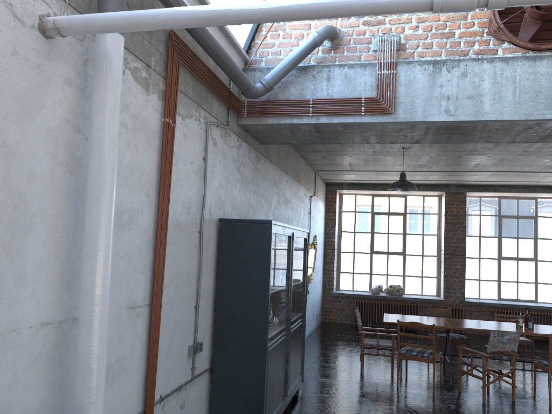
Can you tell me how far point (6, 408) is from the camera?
2.25m

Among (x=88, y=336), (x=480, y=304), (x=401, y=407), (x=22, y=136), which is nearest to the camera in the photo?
(x=22, y=136)

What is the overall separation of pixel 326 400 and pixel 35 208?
5155 millimetres

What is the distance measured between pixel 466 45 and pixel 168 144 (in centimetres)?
344

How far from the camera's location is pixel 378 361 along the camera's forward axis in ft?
29.0

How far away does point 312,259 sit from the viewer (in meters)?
11.0

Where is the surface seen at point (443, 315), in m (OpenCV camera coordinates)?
(4.43, 2.88, 12.66)

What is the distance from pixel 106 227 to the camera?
253 centimetres

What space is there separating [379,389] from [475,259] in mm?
7570

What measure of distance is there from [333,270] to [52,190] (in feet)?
37.4

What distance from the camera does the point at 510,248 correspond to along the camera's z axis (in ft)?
43.1

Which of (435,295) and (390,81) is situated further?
(435,295)

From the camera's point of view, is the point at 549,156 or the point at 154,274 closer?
the point at 154,274

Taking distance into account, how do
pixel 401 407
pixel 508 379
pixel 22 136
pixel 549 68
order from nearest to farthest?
pixel 22 136 → pixel 549 68 → pixel 401 407 → pixel 508 379

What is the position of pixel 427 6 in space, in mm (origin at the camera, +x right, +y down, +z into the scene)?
(634, -842, 2004)

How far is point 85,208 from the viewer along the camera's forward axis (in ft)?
8.42

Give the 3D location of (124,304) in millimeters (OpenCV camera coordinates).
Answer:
(-1030, 660, 3244)

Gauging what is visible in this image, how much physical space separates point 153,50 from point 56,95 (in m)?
1.19

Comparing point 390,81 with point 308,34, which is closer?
point 390,81

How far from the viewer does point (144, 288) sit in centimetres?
351

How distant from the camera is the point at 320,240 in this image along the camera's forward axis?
12.7 meters

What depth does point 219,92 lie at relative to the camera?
494 cm

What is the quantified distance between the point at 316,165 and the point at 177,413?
744 centimetres
